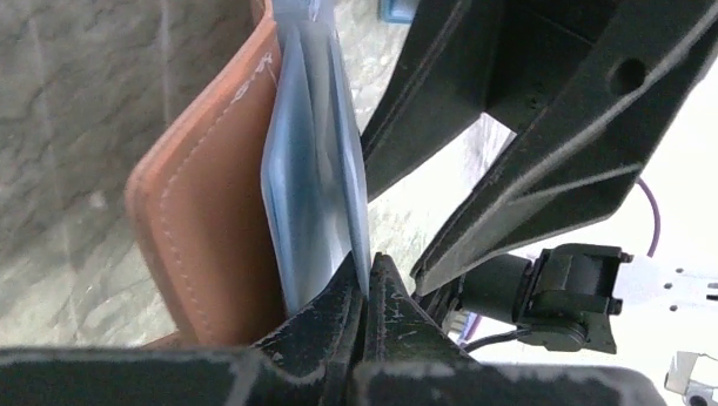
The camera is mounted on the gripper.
[request] Pick the nearer of the surface at (x=288, y=48) and the surface at (x=670, y=329).
[reply] The surface at (x=288, y=48).
[request] Report the point-to-point distance between the surface at (x=597, y=175) and the surface at (x=289, y=200).
[reply] About 0.098 metres.
[request] depth from camera for the surface at (x=572, y=161)
[reply] About 0.151 metres.
